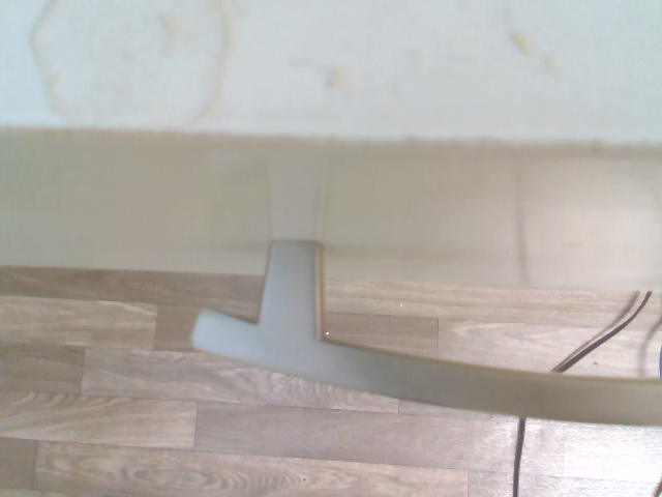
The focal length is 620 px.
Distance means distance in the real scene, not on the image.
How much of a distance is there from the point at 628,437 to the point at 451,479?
0.795 ft

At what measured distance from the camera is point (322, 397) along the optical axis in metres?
0.874

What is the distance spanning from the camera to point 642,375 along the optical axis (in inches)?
33.69

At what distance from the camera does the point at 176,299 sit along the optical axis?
90.3 centimetres

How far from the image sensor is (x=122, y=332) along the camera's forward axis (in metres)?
0.901

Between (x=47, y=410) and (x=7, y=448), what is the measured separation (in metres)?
0.076

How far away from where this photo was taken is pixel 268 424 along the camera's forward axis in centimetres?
87.3

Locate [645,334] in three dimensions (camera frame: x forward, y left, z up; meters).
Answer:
(0.862, -0.428, -0.114)

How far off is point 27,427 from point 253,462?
0.327 meters

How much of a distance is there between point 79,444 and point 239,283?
31.5 cm

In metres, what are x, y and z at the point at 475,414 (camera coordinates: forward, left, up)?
(0.864, -0.197, -0.224)

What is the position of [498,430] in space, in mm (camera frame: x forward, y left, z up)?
(856, -226, -243)

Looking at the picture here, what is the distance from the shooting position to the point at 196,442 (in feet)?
2.870

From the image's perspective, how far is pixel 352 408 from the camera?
870 mm

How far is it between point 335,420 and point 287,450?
0.078 metres

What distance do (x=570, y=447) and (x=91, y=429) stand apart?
2.158ft

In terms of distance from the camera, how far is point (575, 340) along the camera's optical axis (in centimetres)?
86.6

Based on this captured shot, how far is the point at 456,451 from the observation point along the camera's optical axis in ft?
2.804
